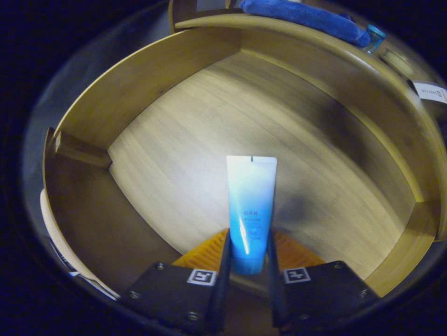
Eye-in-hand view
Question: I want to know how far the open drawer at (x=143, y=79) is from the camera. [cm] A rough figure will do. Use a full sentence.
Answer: Measured from the camera, the open drawer at (x=143, y=79) is 15 centimeters away.

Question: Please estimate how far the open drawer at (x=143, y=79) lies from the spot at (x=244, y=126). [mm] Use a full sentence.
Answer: The distance from the open drawer at (x=143, y=79) to the spot at (x=244, y=126) is 164 millimeters.

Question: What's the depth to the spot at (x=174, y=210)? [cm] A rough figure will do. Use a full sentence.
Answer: From the lens, the spot at (x=174, y=210) is about 18 centimeters away.

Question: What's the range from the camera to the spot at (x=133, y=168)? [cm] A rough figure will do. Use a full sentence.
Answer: Looking through the camera, the spot at (x=133, y=168) is about 20 centimeters away.

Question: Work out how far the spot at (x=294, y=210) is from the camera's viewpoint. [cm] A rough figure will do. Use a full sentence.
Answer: The camera sees the spot at (x=294, y=210) at a depth of 15 centimeters.

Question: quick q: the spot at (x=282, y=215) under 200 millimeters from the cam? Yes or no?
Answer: yes

